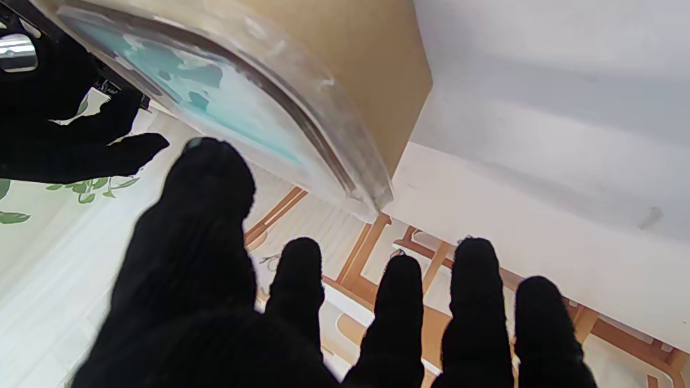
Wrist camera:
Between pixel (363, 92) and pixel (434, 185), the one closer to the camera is pixel (363, 92).
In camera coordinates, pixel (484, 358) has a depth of 109 millimetres.
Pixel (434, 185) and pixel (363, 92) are 160 millimetres apart.
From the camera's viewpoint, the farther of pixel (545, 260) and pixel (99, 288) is pixel (99, 288).
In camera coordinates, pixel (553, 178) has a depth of 187 millimetres.
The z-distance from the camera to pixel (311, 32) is 108 millimetres.
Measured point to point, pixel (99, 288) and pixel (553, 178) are 663 millimetres apart.
